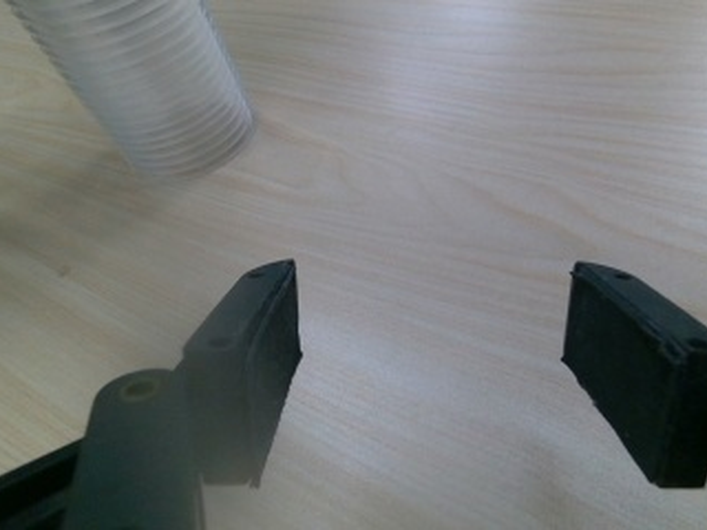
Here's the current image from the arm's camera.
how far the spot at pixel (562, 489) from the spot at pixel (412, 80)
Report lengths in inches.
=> 8.2 inches.
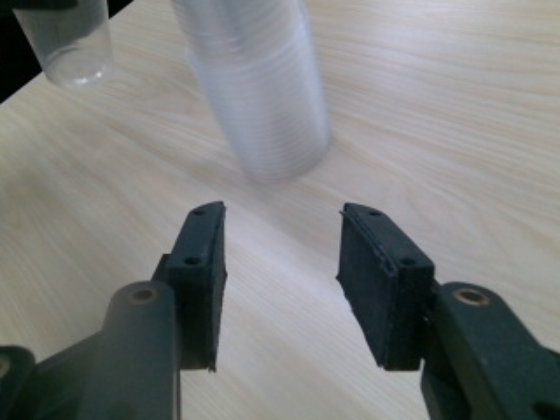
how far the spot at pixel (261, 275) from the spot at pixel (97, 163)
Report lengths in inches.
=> 8.0 inches.
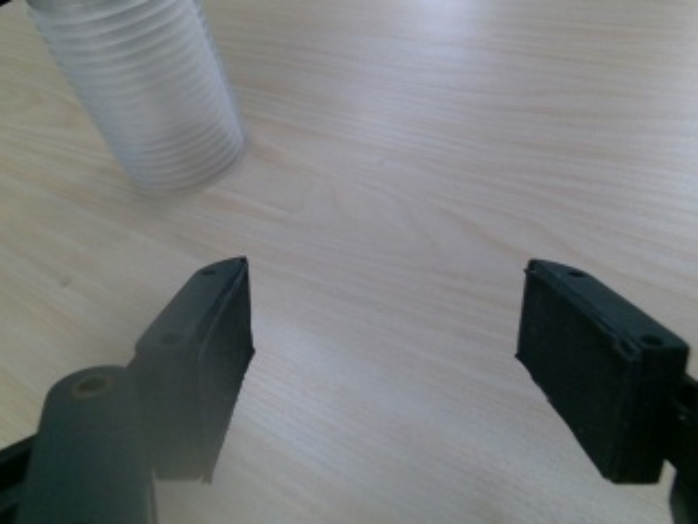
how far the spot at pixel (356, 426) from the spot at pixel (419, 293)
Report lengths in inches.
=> 2.3 inches.
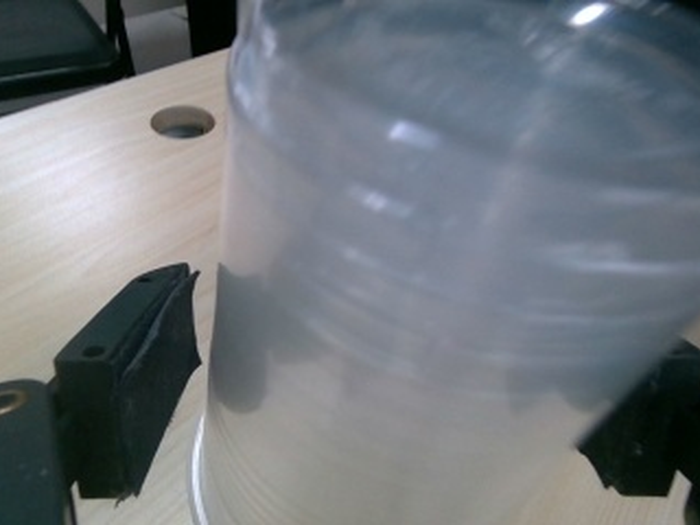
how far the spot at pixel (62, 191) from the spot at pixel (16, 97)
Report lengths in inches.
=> 29.5 inches.
